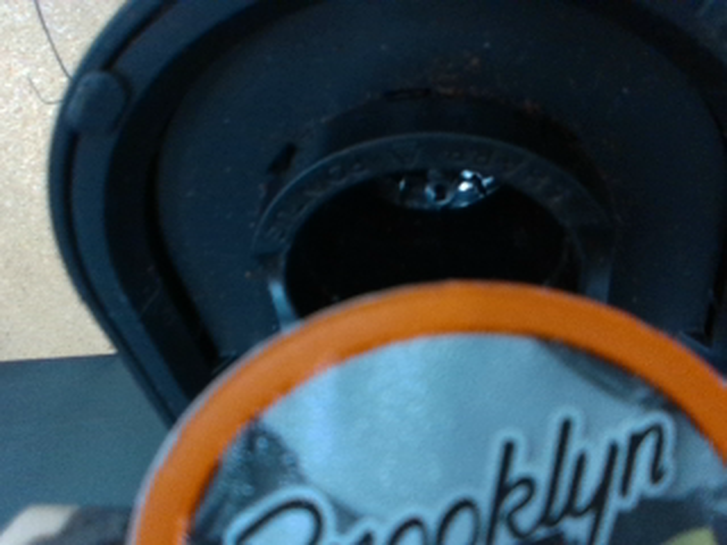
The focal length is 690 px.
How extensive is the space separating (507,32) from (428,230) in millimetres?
63

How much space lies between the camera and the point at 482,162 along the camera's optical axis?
0.314 feet

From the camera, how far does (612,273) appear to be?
0.392 feet

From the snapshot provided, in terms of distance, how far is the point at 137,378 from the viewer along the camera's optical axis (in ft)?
0.44

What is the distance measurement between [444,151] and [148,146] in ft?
0.14

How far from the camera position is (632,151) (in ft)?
0.33

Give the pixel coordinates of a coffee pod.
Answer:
(455,432)

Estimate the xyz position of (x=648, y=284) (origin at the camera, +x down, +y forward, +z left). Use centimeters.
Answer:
(0.2, 12.1, -4.7)

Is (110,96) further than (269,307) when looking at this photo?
No

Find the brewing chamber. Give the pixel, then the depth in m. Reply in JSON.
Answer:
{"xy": [432, 216], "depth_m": 0.150}

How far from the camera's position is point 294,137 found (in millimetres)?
105

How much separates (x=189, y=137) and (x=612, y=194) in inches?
2.57

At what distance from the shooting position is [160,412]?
5.53 inches

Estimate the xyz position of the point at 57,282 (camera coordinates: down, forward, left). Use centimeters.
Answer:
(0.9, 52.8, 23.9)

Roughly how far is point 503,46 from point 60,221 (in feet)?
0.23

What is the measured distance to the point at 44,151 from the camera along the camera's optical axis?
44.1cm

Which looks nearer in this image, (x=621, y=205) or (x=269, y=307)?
(x=621, y=205)

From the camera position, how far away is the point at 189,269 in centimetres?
12.6

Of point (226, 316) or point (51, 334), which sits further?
point (51, 334)
